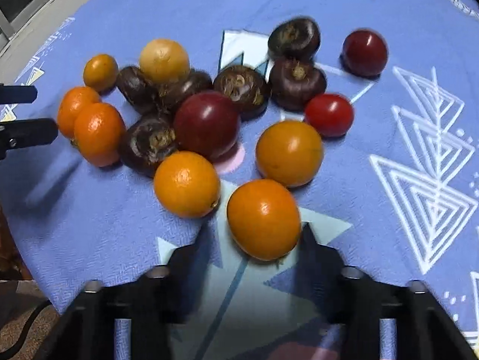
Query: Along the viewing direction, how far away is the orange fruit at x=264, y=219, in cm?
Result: 10.0 cm.
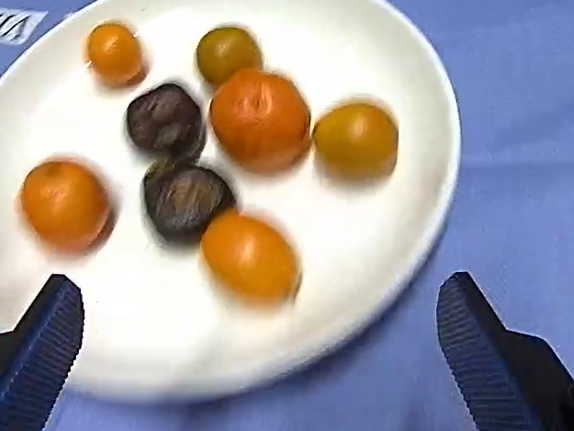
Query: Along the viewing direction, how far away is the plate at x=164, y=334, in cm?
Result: 22.6 cm.
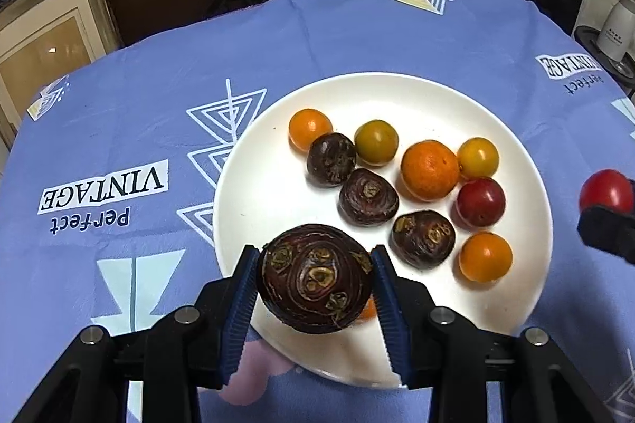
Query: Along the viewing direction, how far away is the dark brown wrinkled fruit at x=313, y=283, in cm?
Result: 9.9 cm.
